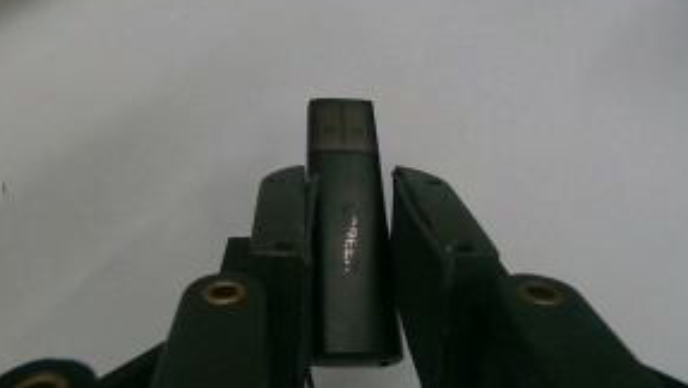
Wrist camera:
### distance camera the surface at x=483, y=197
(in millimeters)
170 mm

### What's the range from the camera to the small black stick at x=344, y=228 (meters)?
0.091 m

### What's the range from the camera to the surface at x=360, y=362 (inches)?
3.3 in

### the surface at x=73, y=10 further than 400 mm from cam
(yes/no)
no

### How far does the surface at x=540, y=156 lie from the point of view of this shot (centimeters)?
18.3 cm

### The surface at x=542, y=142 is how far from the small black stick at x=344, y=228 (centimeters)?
12.0 cm

